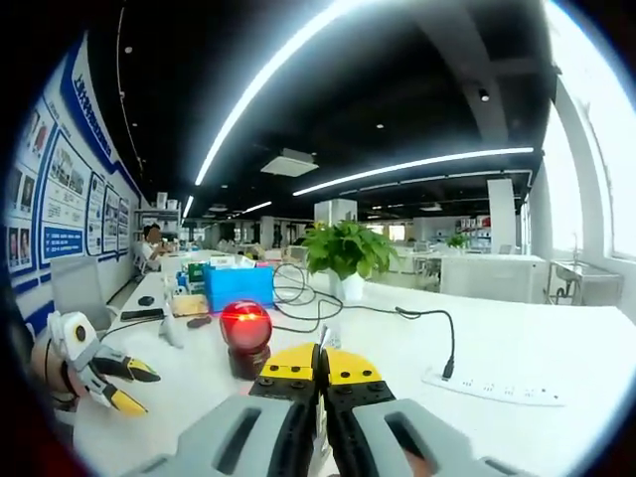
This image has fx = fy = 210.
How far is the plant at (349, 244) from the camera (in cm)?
76.5
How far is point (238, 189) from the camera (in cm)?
529.5
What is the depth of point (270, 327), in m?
0.335
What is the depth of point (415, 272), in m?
3.903
